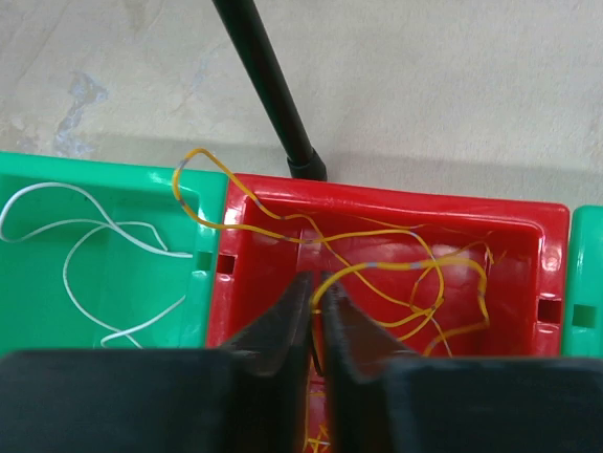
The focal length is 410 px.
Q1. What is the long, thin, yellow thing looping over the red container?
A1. It looks like a thin yellow cable or cord.

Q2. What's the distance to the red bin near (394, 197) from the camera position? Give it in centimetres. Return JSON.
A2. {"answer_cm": 14.3}

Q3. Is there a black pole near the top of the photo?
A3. Yes, there is.

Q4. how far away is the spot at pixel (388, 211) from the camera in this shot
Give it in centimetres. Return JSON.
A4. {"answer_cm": 14.3}

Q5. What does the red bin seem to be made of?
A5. Shiny hard plastic

